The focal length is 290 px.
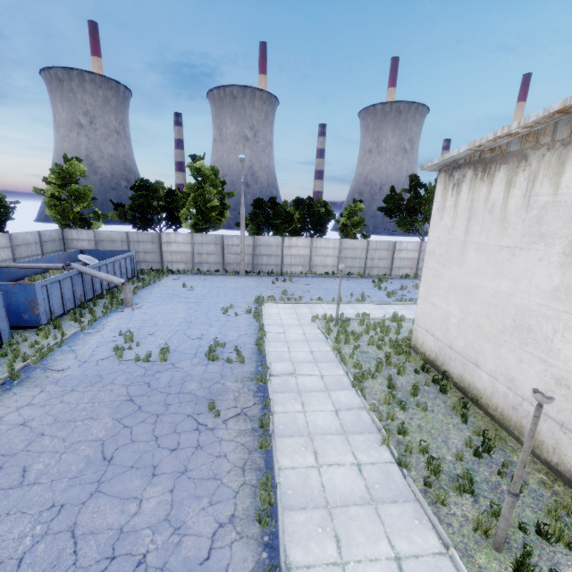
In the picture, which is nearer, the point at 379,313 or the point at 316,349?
the point at 316,349

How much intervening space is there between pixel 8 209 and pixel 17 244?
12.4 ft

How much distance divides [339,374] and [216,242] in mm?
20223

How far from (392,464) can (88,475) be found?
720 centimetres

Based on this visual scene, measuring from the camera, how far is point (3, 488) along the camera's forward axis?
6.11 metres

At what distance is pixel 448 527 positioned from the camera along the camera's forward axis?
572 centimetres

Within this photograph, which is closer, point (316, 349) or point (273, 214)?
point (316, 349)

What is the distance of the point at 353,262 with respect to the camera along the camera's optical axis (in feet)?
97.0

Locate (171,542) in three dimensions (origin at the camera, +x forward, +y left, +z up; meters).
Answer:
(5.25, 2.11, -4.71)

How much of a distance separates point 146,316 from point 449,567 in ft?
51.5

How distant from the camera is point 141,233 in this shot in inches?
1047

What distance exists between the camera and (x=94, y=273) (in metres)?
16.6

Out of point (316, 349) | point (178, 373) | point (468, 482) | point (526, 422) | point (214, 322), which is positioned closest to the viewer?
point (468, 482)

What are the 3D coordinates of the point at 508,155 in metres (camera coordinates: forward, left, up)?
(8.49, -6.59, 3.86)

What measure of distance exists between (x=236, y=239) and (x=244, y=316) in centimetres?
1276

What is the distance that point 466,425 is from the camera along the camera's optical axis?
339 inches

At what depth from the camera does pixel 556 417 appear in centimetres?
703

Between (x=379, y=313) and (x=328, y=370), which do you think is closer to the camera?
(x=328, y=370)

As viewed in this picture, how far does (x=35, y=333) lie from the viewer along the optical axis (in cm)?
1336

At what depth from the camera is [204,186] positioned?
90.8ft

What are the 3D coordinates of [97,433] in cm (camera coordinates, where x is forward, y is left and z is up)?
(768, 505, -397)

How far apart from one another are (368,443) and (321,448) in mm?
1341

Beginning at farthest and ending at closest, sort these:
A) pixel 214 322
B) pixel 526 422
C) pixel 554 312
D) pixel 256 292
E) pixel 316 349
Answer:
pixel 256 292 > pixel 214 322 > pixel 316 349 > pixel 526 422 > pixel 554 312
